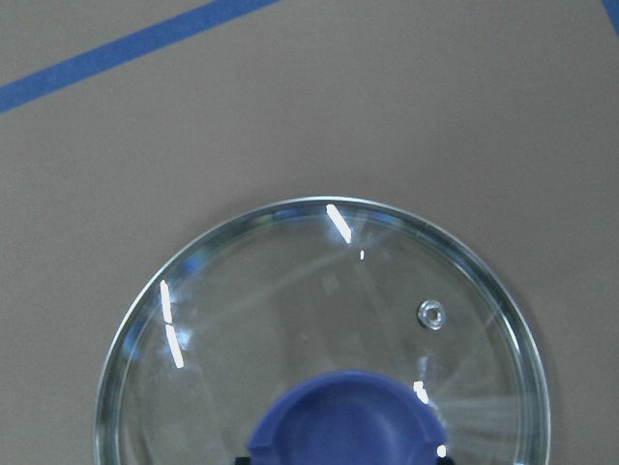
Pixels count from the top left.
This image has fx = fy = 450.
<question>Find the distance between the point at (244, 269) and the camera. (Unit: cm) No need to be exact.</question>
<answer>about 20 centimetres</answer>
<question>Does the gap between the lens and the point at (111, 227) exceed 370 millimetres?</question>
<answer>nope</answer>
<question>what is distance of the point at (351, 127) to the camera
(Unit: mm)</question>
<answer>about 194 millimetres</answer>
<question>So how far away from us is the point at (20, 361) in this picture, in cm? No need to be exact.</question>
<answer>about 19 centimetres</answer>
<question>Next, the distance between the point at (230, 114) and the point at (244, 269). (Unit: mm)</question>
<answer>about 67 millimetres</answer>
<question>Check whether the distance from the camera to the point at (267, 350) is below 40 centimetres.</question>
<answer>yep</answer>
